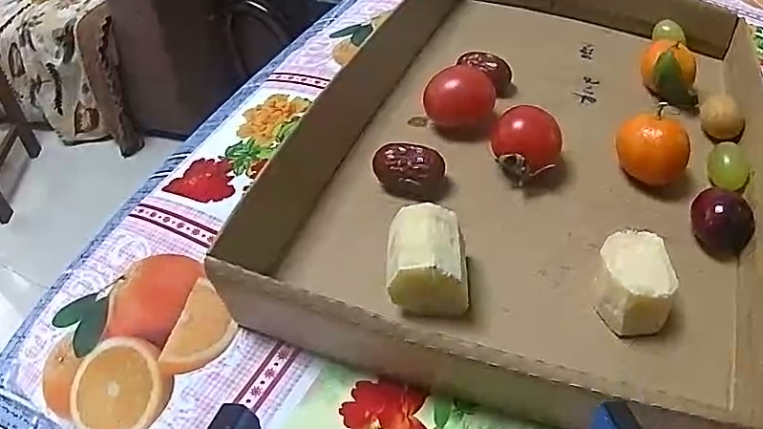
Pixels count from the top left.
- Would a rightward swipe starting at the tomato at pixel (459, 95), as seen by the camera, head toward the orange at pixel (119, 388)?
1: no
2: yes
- 1: no
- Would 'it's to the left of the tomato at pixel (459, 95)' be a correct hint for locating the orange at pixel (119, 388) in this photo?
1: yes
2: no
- 1: yes
